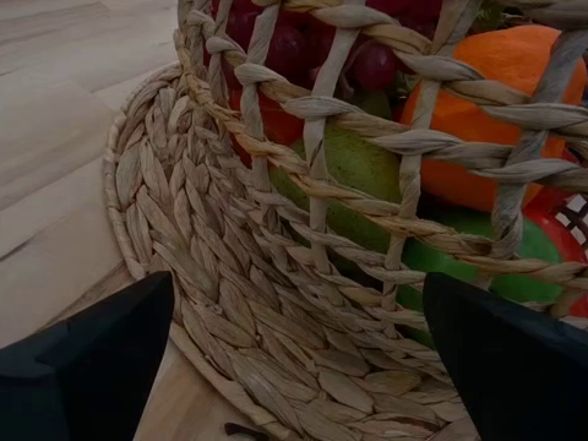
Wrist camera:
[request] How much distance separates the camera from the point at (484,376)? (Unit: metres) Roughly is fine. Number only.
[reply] 0.09
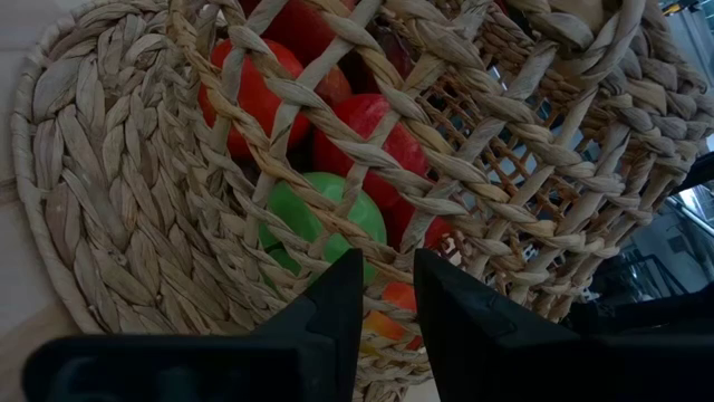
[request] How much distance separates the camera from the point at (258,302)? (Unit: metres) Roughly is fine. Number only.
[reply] 0.18
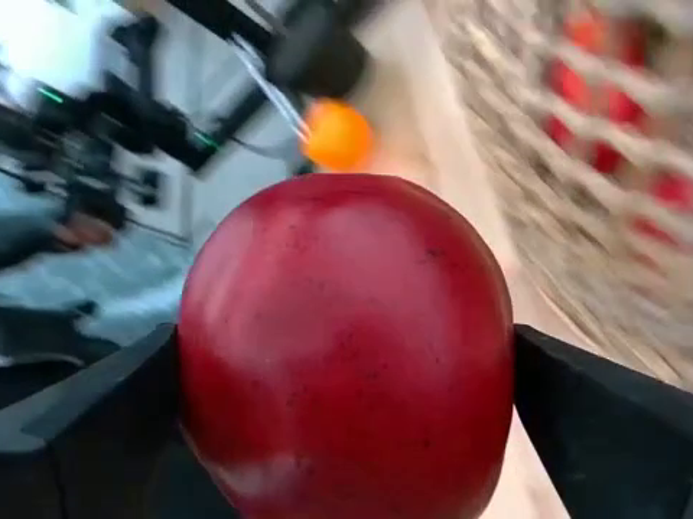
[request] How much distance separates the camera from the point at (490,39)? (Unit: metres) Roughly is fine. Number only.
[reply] 0.21
